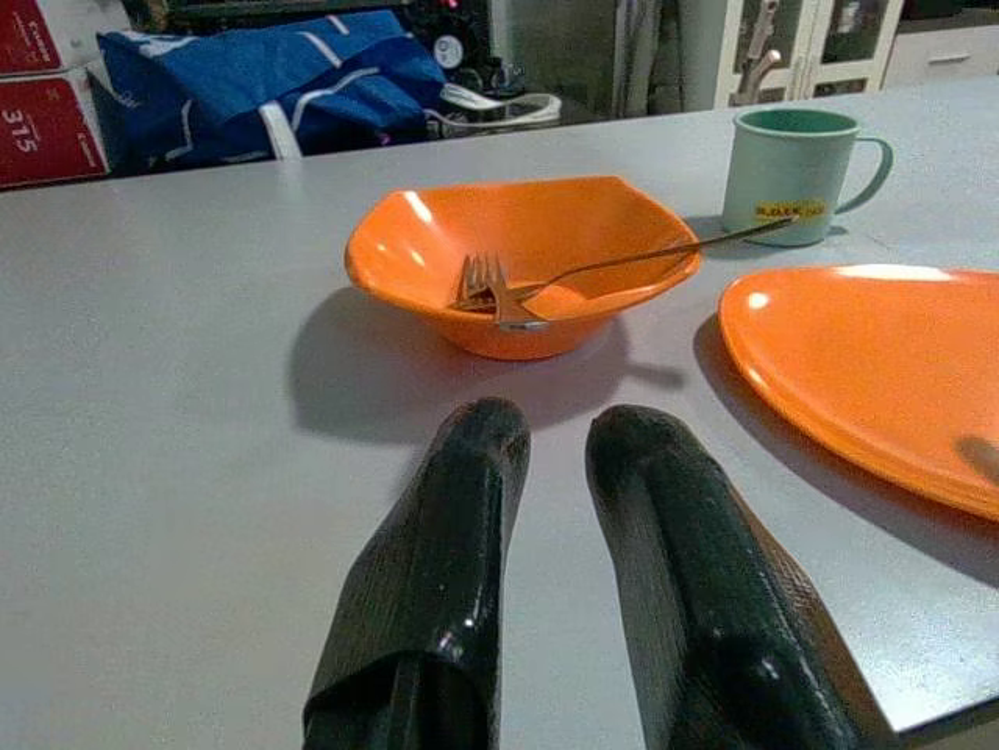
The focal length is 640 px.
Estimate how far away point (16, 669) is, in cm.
20.0
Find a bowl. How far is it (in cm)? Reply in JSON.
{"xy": [515, 266], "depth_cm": 40.3}
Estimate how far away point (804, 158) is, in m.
0.42
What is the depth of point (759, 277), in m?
0.39
